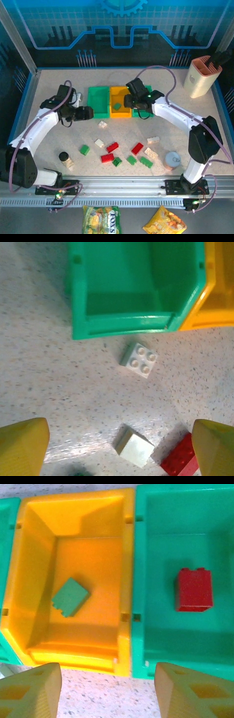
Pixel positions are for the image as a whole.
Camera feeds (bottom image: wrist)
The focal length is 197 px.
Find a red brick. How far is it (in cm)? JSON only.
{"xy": [193, 590], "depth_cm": 19.7}
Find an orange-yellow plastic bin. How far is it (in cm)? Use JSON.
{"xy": [34, 553], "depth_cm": 22.0}
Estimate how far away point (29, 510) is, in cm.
20.5
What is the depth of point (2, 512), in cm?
21.8
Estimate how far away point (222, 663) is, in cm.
17.6
